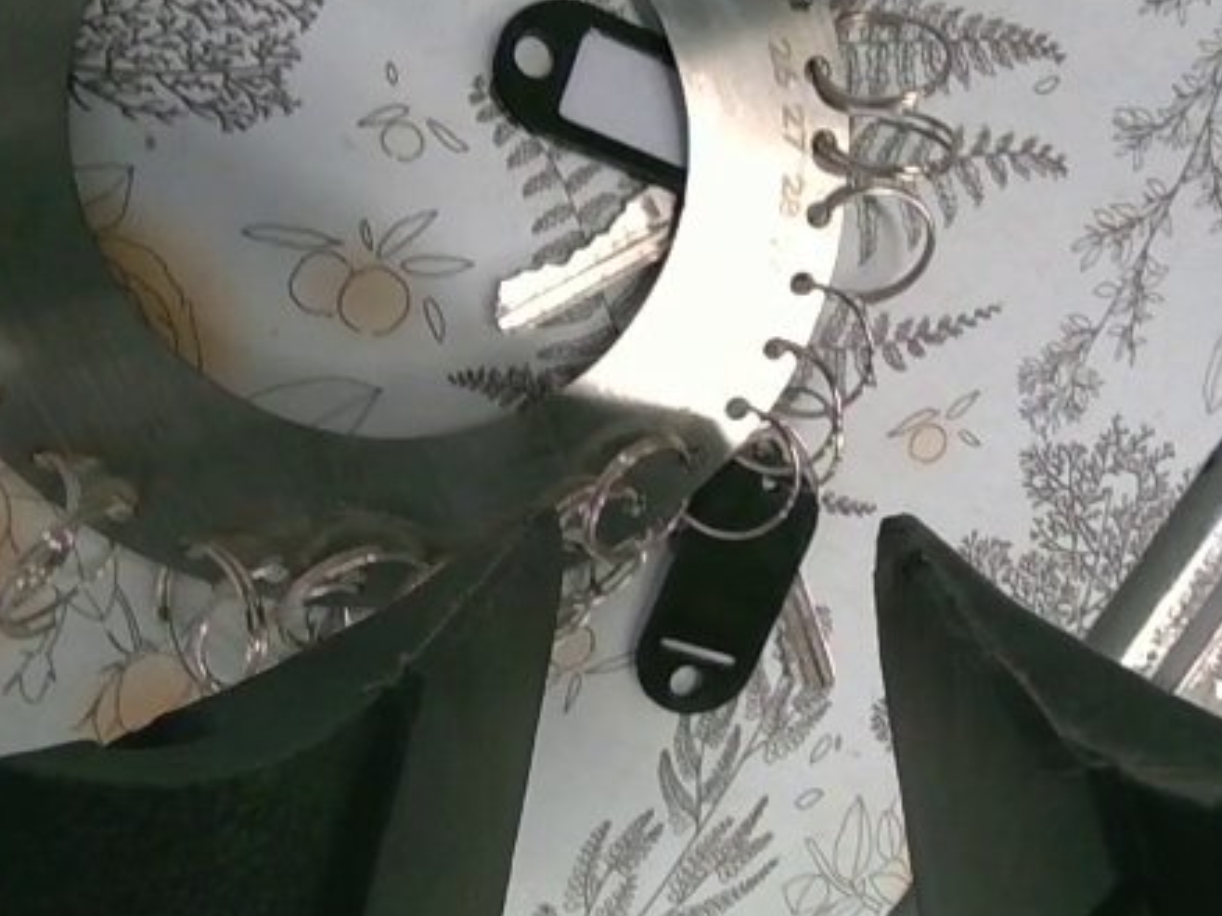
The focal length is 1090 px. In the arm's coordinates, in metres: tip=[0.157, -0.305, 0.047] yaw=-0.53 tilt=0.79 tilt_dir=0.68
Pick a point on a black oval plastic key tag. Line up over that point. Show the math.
Black oval plastic key tag: pixel (719, 599)
Going straight down, the gripper lands at: (637, 481)
Offset right in the image ~ 0.015 m
Offset up in the image ~ -0.022 m
Image right, in the arm's axes = (cos(yaw), sin(yaw)) = (cos(-0.53), sin(-0.53)) = (0.863, -0.506)
Image up, in the arm's axes = (-sin(yaw), cos(yaw)) = (0.506, 0.863)
Move = offset right * image right + offset up * image up = 0.015 * (0.863, -0.506) + (-0.022) * (0.506, 0.863) = (0.002, -0.027) m
New position = tip + move = (0.157, -0.305) + (0.002, -0.027) = (0.159, -0.332) m
Length of the move = sqrt(0.002**2 + (-0.027)**2) = 0.027 m
Already lined up (within 0.02 m)? 0.027 >= 0.02, so no
